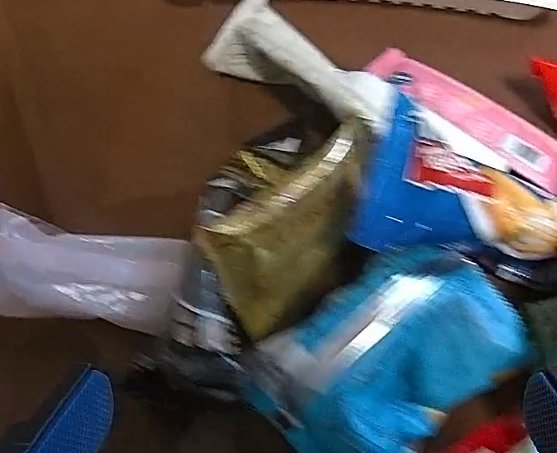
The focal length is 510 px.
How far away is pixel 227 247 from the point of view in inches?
8.17

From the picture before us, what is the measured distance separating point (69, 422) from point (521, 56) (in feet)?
1.241

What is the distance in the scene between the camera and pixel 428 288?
0.195m

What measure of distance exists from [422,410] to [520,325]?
2.23 inches

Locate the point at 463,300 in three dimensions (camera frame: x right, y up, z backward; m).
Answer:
(0.075, -0.030, -0.197)

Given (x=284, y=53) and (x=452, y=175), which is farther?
(x=284, y=53)

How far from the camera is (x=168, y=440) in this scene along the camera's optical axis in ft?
0.693

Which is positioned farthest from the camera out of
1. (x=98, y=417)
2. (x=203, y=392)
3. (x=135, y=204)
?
(x=135, y=204)

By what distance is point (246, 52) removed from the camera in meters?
0.326

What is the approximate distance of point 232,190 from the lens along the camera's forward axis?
0.232 metres

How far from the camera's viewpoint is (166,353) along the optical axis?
191 mm

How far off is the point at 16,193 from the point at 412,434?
0.885 feet

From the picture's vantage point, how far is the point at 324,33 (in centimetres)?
35.6

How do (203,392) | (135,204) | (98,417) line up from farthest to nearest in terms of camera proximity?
(135,204)
(203,392)
(98,417)

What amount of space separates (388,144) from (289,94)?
14.7 cm

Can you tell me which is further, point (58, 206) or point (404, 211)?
point (58, 206)

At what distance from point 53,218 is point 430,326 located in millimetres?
221

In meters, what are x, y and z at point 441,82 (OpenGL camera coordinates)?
(0.106, 0.096, -0.315)

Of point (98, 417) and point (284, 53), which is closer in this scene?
point (98, 417)

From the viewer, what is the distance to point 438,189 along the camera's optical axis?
19.3 centimetres

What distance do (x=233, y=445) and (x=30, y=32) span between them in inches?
14.51

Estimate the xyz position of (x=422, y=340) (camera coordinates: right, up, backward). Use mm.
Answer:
(56, -45, -192)

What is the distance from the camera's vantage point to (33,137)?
32.0 cm
